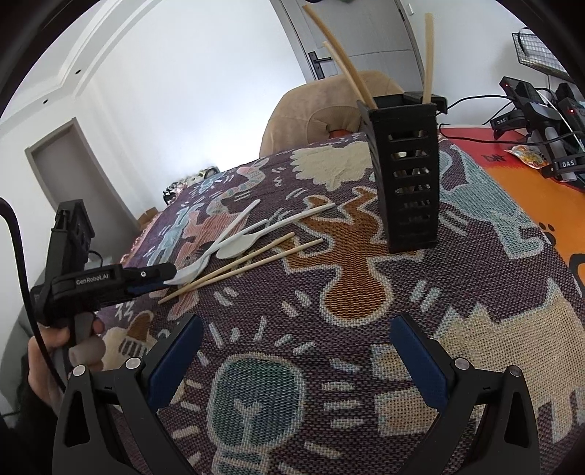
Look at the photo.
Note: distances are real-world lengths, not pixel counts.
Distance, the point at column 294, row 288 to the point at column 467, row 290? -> 5.8 inches.
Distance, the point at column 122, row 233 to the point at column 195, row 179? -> 54.8 inches.
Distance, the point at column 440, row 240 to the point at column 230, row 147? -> 77.4 inches.
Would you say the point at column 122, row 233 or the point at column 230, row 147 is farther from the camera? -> The point at column 122, row 233.
